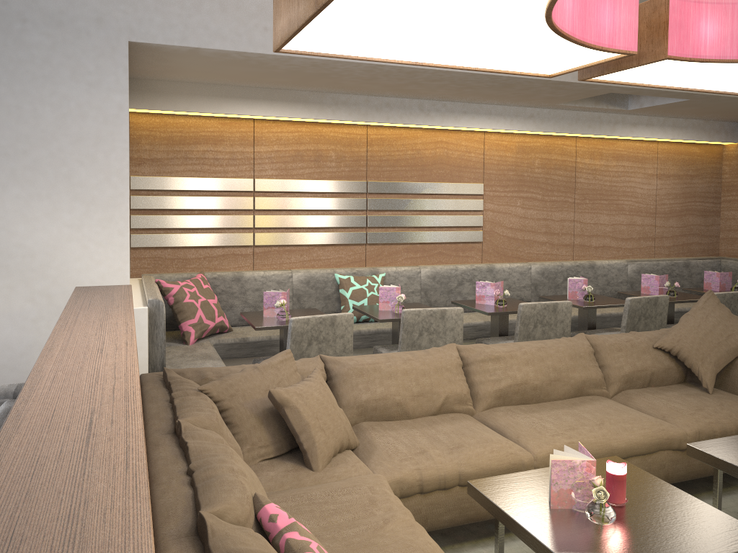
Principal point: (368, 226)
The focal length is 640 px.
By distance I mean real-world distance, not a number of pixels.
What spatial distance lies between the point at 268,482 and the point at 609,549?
1125 mm

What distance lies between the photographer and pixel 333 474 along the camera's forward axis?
232 cm

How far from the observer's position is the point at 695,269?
6.16 metres

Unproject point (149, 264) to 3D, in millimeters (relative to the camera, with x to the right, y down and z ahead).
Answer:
(-1560, 272, 4528)

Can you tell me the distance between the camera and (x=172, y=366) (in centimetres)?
351

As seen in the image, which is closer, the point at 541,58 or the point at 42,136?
the point at 541,58

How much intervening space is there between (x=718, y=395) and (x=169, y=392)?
2693 millimetres

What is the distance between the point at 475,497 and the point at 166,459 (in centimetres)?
104

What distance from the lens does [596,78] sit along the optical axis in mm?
2656

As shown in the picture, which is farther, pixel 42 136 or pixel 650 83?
pixel 42 136

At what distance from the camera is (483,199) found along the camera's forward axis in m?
5.48

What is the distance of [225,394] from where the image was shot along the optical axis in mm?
2441

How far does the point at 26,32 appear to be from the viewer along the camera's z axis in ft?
10.0

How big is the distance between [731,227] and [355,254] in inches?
156

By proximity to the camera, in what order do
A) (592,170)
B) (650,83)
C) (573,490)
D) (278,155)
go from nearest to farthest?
1. (573,490)
2. (650,83)
3. (278,155)
4. (592,170)

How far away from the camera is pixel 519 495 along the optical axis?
2.13 metres

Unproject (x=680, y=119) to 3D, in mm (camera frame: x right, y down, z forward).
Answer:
(2933, -1003, 5996)

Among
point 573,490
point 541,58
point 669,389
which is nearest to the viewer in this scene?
point 573,490

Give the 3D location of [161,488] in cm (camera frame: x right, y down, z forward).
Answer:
(-55, 69, 168)

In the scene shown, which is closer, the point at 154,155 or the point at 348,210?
the point at 154,155

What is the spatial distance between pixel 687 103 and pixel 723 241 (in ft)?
6.87

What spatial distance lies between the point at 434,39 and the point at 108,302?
4.84ft

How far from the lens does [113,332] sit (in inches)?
71.3
